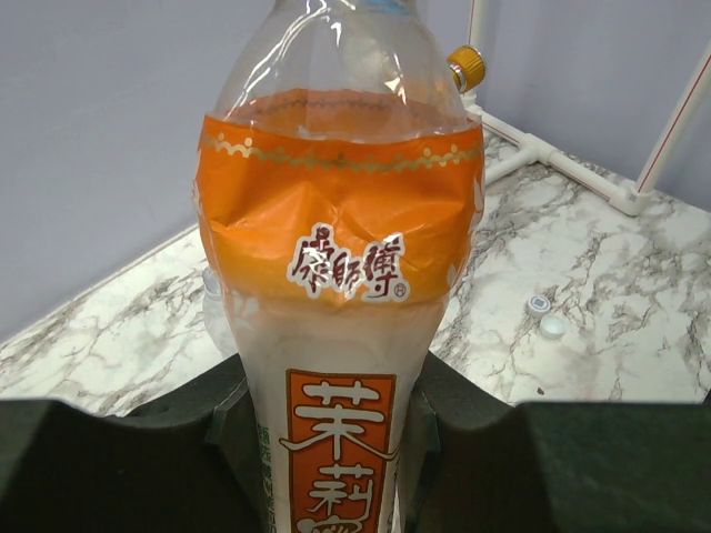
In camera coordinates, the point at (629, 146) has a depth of 77.3cm.
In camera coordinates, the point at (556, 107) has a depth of 82.8cm.
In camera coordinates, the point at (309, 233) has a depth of 7.3cm.
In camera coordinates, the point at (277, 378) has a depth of 8.2cm.
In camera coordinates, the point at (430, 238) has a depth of 7.5cm.
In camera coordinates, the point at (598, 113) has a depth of 77.9cm.
